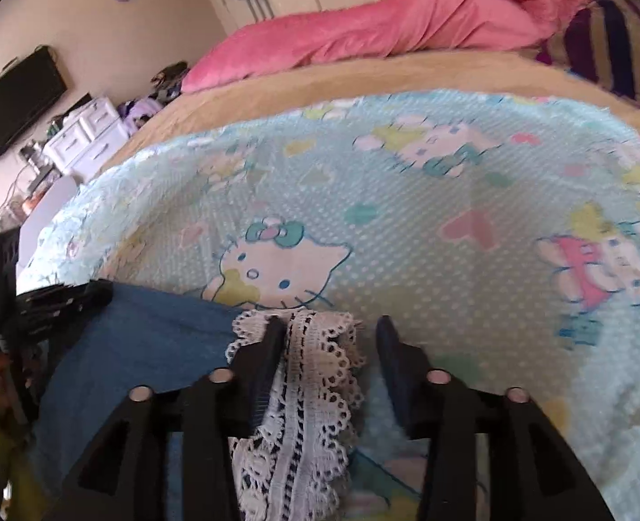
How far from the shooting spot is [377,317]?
0.131 metres

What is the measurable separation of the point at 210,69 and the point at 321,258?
1.144 m

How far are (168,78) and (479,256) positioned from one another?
103.56 inches

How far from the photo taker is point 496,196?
150 mm

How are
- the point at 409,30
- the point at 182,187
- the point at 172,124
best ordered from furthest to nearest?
1. the point at 172,124
2. the point at 409,30
3. the point at 182,187

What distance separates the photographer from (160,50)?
5.579 feet

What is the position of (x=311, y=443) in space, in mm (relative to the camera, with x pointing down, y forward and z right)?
(69, 88, -4)

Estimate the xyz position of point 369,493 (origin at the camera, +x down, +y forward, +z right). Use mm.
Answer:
(93, 80, 19)

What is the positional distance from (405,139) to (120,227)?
15.29 inches

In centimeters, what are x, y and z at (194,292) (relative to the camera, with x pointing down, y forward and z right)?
(2.3, 18.7, -9.2)

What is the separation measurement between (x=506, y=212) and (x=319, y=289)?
0.407 ft

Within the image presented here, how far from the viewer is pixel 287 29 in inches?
25.86

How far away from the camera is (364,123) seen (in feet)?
0.850

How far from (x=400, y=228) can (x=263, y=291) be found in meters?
0.092

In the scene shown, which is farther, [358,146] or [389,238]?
[358,146]

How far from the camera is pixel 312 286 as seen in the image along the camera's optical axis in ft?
0.512

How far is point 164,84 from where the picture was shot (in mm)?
1733

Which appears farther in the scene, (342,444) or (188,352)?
(188,352)

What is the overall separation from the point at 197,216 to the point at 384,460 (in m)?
0.254

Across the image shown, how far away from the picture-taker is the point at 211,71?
0.864 meters

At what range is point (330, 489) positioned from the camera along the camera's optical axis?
0.251ft

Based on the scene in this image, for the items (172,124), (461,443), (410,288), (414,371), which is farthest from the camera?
(172,124)
